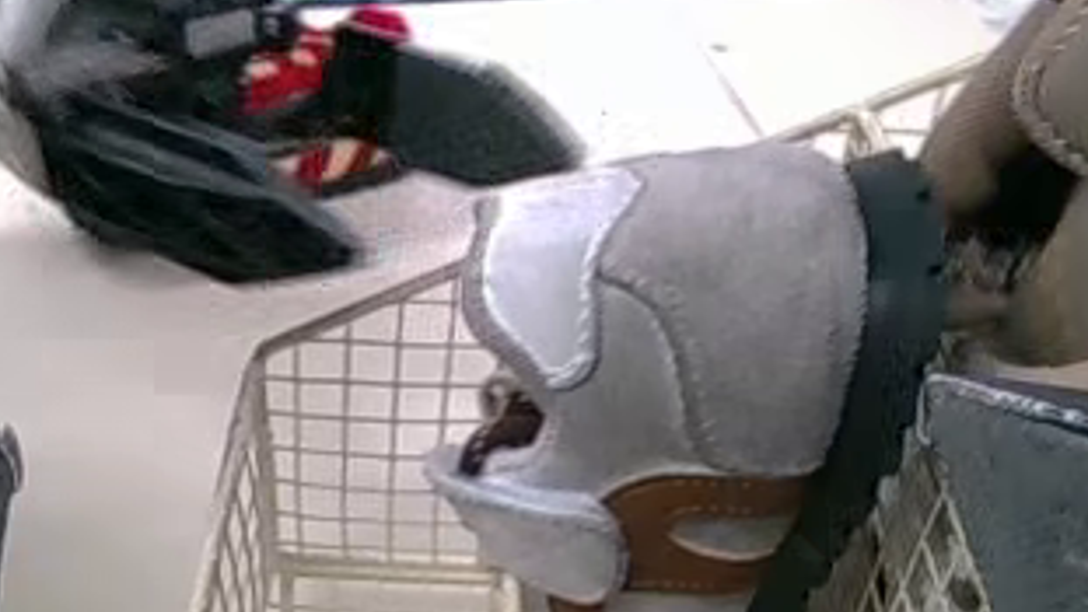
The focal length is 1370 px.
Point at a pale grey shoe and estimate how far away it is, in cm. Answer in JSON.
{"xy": [708, 326], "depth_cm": 19.5}
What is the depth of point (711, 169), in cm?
20.4
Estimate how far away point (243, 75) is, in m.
0.332
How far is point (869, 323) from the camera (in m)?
0.196
